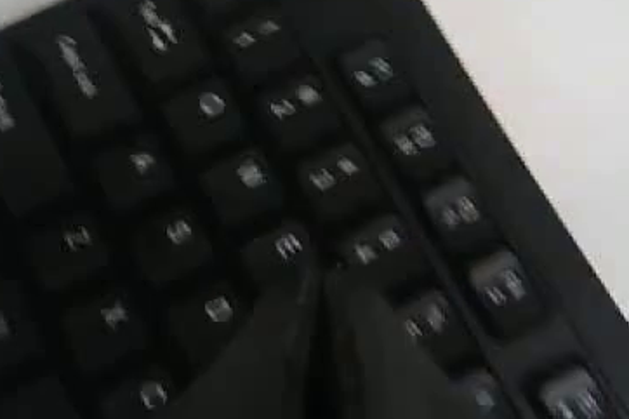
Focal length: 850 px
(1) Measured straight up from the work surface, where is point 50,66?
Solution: Around 0.020m.
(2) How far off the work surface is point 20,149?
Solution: Around 0.019m.
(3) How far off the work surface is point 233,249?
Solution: Around 0.018m.
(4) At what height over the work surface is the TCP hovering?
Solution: Around 0.074m.
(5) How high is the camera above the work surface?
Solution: Around 0.198m.
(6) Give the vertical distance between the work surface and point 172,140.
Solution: Around 0.019m.
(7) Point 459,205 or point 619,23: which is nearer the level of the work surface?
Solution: Point 619,23.
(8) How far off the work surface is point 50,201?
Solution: Around 0.019m.
